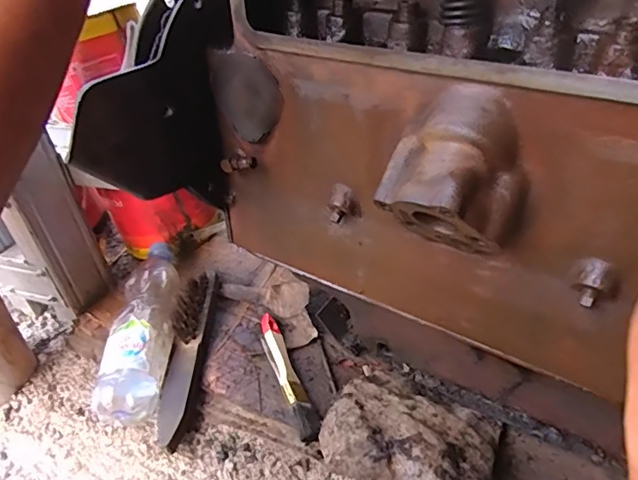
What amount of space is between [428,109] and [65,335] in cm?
53.9

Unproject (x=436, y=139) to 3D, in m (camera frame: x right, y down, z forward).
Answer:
(0.076, -0.065, 0.319)

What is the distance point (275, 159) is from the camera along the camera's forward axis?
0.440 meters

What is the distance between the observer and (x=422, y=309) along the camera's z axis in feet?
1.400

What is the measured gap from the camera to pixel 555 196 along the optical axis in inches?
12.33

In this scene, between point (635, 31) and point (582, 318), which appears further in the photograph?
point (582, 318)

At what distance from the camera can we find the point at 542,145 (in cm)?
30.2

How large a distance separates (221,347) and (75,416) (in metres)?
0.173

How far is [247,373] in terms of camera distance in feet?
1.838

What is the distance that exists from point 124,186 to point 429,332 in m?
0.308

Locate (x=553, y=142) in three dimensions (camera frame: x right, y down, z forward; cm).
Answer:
(14.2, -5.9, 29.8)

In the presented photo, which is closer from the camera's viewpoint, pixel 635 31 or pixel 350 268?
pixel 635 31

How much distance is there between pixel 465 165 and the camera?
0.302 metres

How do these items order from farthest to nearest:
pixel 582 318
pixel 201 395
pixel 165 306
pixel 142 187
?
1. pixel 165 306
2. pixel 201 395
3. pixel 142 187
4. pixel 582 318

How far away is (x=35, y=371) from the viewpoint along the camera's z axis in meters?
0.582

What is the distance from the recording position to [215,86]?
43.1cm

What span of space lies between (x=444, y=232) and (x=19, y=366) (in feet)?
1.637

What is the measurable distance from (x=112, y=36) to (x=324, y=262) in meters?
0.404

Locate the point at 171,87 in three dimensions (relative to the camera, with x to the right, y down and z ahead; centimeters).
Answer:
(-12.1, -12.5, 40.4)

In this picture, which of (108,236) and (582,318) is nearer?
(582,318)

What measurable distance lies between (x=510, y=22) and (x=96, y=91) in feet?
0.976

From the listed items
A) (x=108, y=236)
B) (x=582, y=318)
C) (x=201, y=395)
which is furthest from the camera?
(x=108, y=236)

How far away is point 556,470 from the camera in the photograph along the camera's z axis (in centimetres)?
45.7
